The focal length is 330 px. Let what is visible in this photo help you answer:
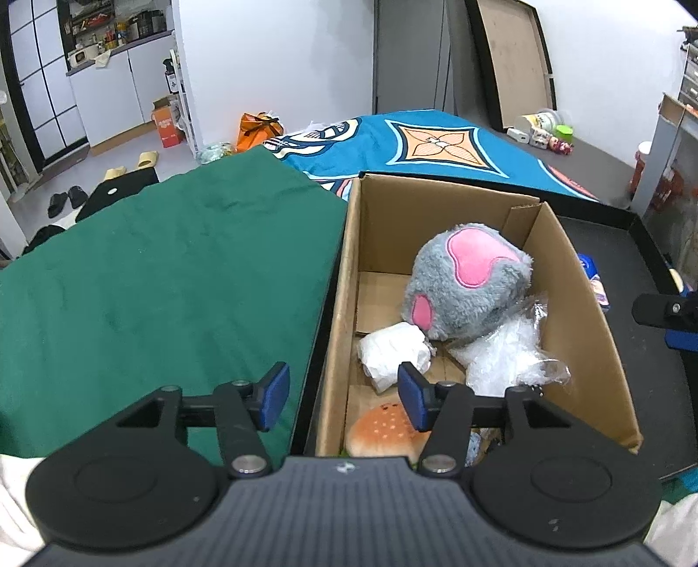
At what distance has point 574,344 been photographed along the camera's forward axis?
6.25 inches

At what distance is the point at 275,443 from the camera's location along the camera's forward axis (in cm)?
19.4

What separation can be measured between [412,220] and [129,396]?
26.8 centimetres

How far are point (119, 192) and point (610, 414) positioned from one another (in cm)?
121.3

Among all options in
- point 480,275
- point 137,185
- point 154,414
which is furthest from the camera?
point 137,185

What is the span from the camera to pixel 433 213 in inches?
9.03

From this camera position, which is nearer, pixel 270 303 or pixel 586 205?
pixel 270 303

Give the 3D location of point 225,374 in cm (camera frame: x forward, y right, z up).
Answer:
(23.2, -9.1, -6.4)

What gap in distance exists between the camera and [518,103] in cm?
63.1

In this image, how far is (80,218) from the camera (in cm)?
78.1

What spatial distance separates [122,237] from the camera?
35.4 cm

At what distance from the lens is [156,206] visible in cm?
39.2

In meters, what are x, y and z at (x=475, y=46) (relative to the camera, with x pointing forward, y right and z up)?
(0.547, 0.304, 0.567)

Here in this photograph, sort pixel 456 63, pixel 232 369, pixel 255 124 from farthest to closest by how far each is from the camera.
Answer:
pixel 255 124, pixel 456 63, pixel 232 369

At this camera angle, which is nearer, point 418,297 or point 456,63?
point 418,297

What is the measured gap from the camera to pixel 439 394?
98 millimetres

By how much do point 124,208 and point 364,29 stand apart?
1.400m

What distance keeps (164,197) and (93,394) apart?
30.1cm

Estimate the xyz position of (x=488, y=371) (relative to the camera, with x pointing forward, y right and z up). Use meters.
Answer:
(0.181, 0.089, -0.049)

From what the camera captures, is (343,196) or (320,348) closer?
(320,348)

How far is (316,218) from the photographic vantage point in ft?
1.166

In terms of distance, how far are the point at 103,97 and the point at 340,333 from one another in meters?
2.529

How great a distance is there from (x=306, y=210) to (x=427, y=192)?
0.181 meters
